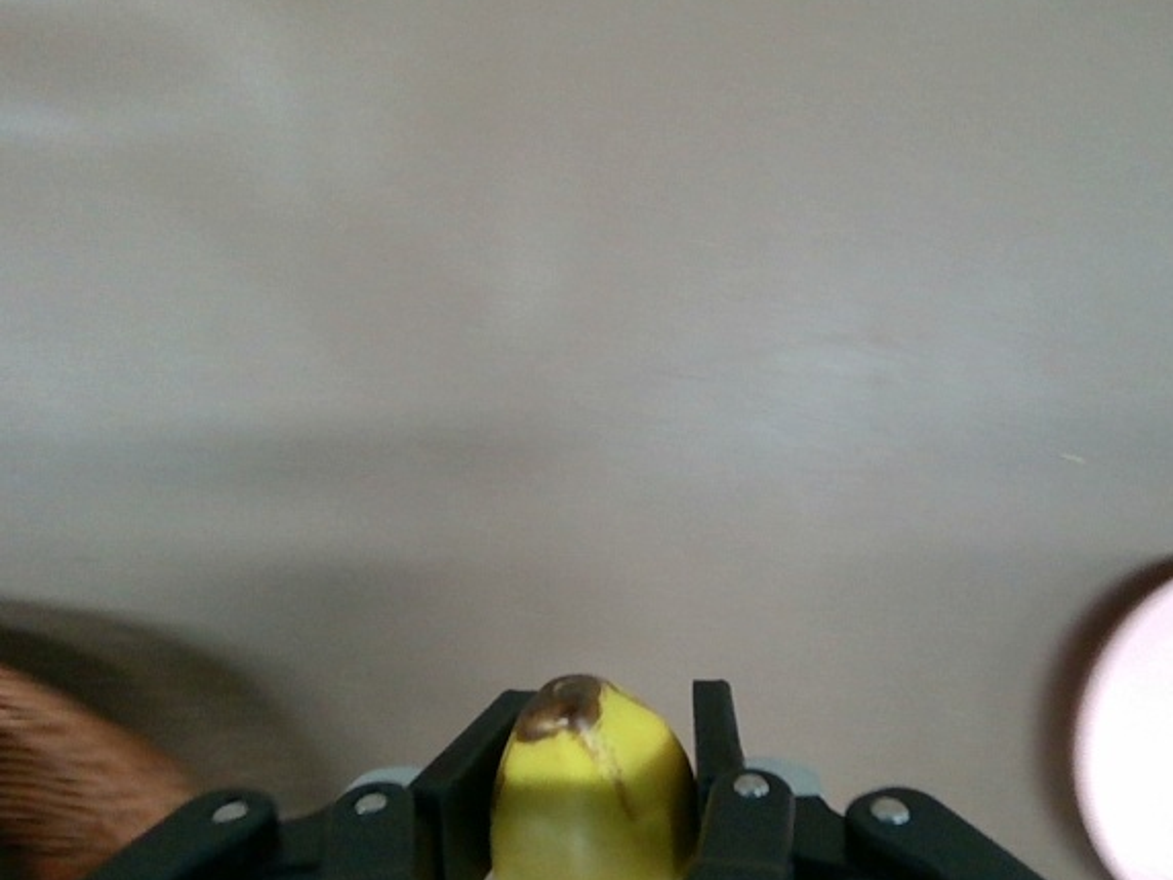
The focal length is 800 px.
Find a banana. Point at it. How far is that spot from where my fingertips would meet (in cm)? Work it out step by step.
Where the fingertips would meet: pixel (609, 723), depth ~ 16.4 cm
Banana: pixel (595, 801), depth ~ 11.6 cm
Forward = object depth - fingertip depth = 11.6 - 16.4 = -4.8 cm
Right of the fingertips ~ 0.1 cm
Down from the fingertips ~ -0.6 cm
Total distance = sqrt(forward**2 + right**2 + down**2) = sqrt((-4.8)**2 + 0.1**2 + (-0.6)**2) = 4.8 cm
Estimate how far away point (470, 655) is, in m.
0.380
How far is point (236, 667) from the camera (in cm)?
36.9
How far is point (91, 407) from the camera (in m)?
0.365
